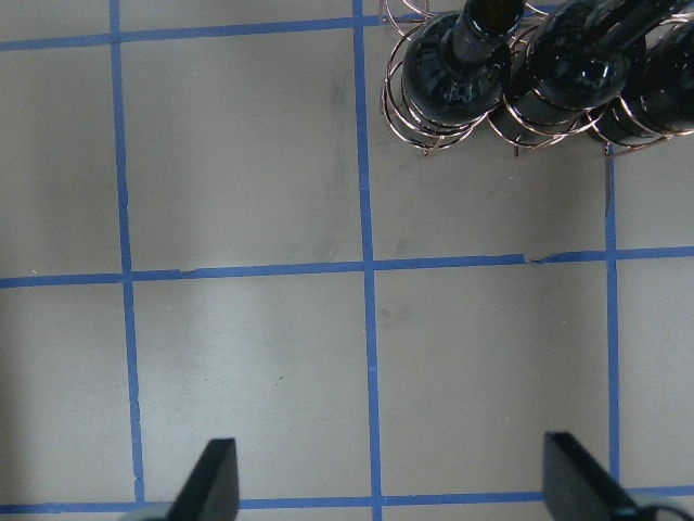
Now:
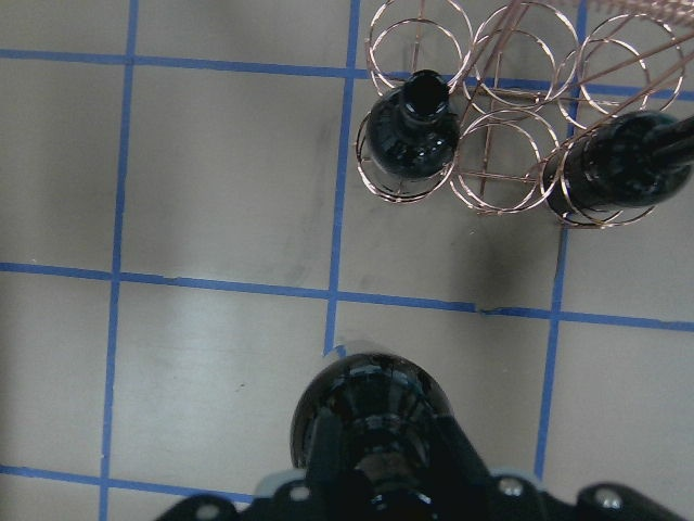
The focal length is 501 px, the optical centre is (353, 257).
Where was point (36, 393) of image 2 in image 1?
[52, 418]
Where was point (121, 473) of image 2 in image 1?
[158, 495]
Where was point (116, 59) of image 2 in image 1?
[100, 39]
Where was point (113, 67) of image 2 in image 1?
[97, 48]
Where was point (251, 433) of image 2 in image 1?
[297, 430]
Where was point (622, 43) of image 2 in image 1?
out of view
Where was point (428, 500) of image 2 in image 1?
on the gripper
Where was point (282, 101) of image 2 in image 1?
[287, 62]
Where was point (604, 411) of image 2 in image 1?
[677, 352]
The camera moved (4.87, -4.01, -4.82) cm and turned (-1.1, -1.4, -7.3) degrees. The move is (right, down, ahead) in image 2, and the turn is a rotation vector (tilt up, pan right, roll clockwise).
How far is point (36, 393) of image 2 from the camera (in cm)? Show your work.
Match in image 1: (52, 418)
Lens distortion: small
With the camera's turn undone = (52, 418) rotated by (1.1, 1.4, 7.3) degrees = (53, 367)
Shift in y = 367 − 393 = -26 px
Pixels from centre = 367 − 257 = 110 px
Depth = (focal length × move down − pixels from centre × move ahead) / shift = (501 × (-4.01) − 110 × (-4.82)) / (-26) = (-2009.01 − (-530.2)) / (-26) = -1478.81 / (-26) = 56.9 cm
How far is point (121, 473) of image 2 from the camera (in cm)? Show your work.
Match in image 1: (158, 495)
Lens distortion: small
With the camera's turn undone = (158, 495) rotated by (1.1, 1.4, 7.3) degrees = (146, 456)
Shift in x = 146 − 121 = 25 px
Pixels from centre = 146 − 353 = -207 px
Depth = (focal length × move right − pixels from centre × move ahead) / shift = (501 × 4.87 − (-207) × (-4.82)) / 25 = (2439.87 − 997.74) / 25 = 1442.13 / 25 = 57.7 cm
